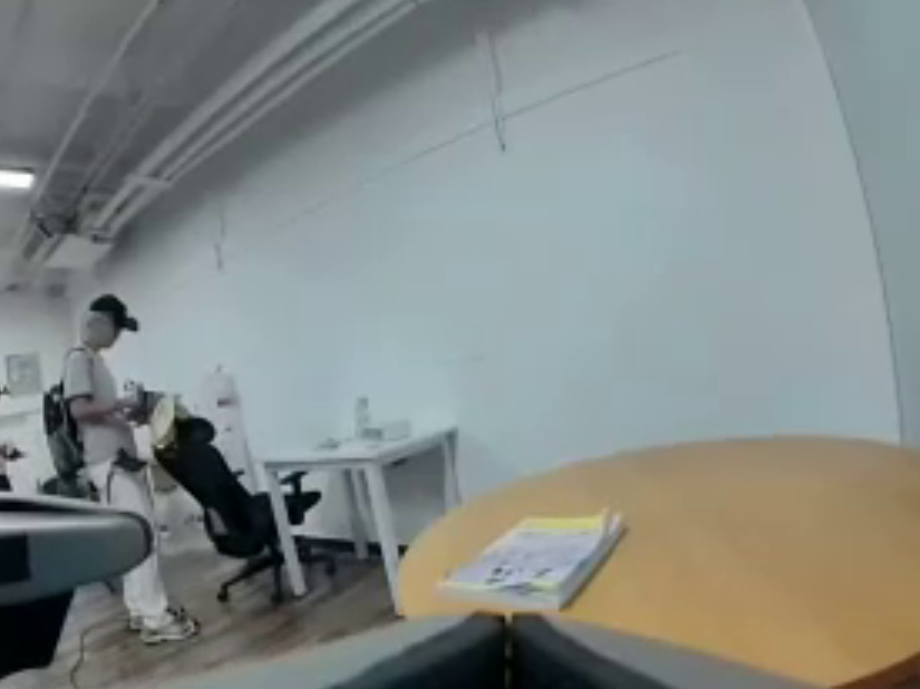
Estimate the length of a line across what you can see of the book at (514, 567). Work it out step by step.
Real span ≈ 22.4 cm
Edges: (448, 573), (605, 559)
Span in pixels = √((605 - 448)² + (573 - 559)²) = 158 px
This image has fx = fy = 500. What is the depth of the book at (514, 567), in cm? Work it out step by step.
Distance = focal length · real span / span in pixels = 500 · 22.4 / 158 = 70.9 cm
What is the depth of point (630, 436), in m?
2.102
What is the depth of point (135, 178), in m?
3.178
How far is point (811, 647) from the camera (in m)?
0.385
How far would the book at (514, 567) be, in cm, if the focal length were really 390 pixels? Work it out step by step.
Distance = focal length · real span / span in pixels = 390 · 22.4 / 158 = 55.3 cm
